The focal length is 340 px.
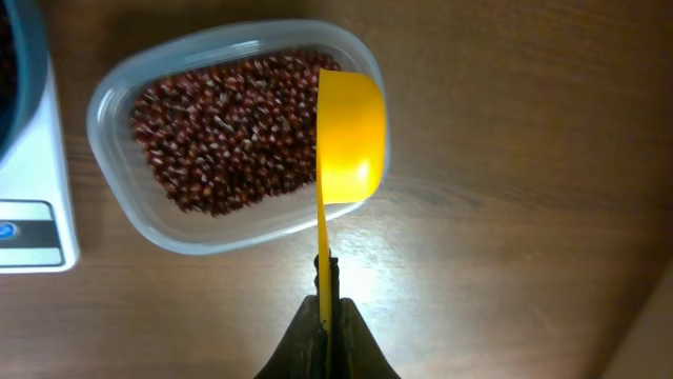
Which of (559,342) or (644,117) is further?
(559,342)

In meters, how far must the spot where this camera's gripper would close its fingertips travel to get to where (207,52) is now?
0.142

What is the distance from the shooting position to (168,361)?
1.051ft

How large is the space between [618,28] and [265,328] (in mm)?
441

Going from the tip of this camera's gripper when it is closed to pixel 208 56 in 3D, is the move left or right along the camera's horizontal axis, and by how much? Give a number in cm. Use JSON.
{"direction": "left", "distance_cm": 6.3}

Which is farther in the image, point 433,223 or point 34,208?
point 433,223

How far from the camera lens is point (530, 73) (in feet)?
1.011

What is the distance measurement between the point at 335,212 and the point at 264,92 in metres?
0.122

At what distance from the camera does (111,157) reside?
0.176 m

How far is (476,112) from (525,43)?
70 mm

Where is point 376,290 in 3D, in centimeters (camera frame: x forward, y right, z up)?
(35.7, 4.6, -10.5)

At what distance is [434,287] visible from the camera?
379mm

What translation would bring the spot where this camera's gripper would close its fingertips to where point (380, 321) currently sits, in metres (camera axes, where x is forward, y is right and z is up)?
(0.282, 0.052, -0.111)

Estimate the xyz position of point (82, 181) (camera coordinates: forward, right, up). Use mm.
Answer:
(241, -179, 5)

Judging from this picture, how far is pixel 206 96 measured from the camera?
20.6 cm

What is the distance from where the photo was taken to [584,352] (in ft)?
1.711

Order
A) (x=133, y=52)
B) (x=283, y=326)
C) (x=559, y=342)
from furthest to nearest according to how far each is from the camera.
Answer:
(x=559, y=342), (x=283, y=326), (x=133, y=52)

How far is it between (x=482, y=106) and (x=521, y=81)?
0.142 ft

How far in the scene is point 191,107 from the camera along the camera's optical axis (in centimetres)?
20.3

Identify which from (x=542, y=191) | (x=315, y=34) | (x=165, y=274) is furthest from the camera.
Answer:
(x=542, y=191)

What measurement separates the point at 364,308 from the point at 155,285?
8.03 inches

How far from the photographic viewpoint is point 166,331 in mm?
307

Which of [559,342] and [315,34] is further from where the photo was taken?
[559,342]

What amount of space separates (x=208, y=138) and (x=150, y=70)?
57mm

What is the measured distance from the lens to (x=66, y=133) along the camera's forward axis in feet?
0.745

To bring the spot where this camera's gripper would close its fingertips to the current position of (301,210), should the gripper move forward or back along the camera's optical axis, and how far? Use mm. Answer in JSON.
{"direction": "forward", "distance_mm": 136}

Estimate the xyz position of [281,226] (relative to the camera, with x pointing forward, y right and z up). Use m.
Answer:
(0.219, -0.033, -0.024)
